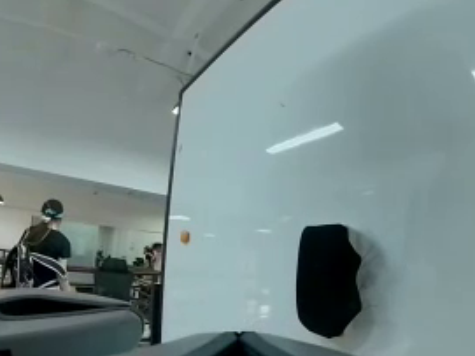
The width across the eraser works out to 0.060 m.
The physical length of the eraser comes to roughly 0.114 m.
